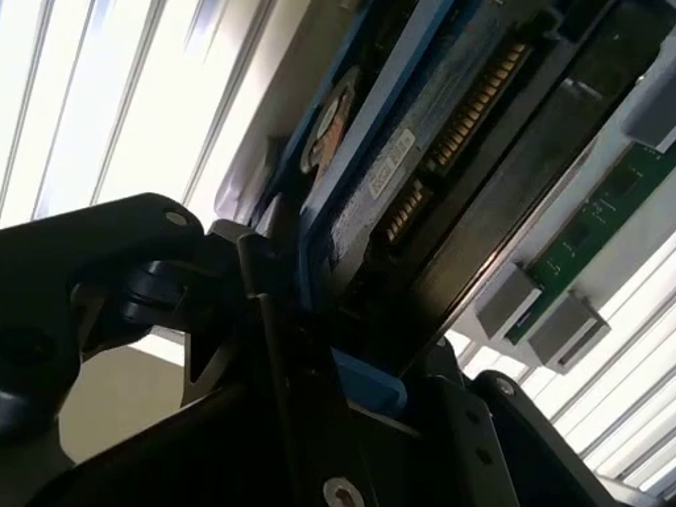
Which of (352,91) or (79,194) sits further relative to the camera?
(79,194)

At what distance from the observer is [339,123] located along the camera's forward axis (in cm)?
15.3

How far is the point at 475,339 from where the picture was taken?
0.291 m

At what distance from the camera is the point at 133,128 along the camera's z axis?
0.232m

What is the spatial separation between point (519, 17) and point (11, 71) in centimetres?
21.6

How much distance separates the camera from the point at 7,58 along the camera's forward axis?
0.703 ft

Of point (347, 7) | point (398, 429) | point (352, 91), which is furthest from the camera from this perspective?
point (347, 7)

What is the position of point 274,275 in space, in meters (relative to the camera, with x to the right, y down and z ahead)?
(-0.013, 0.005, 0.109)

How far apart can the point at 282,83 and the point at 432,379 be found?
0.162 meters

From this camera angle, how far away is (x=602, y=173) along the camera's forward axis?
0.815 feet

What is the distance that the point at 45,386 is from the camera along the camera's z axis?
60 millimetres

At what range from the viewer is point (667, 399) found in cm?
33.1

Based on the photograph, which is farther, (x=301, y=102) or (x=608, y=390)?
(x=608, y=390)

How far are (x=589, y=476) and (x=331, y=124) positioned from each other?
11.2 centimetres

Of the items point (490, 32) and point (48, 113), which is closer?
point (490, 32)

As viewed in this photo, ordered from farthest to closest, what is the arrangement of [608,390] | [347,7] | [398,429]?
[608,390], [347,7], [398,429]

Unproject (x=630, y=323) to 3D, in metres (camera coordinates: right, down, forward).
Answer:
(0.166, 0.040, 0.302)

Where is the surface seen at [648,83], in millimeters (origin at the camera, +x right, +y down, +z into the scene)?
(133, -73, 232)

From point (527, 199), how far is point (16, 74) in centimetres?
22.3

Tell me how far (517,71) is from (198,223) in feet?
0.217

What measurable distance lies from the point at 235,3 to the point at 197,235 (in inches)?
5.73

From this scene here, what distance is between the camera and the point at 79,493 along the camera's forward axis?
5.4 cm

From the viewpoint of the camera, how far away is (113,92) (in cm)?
22.4
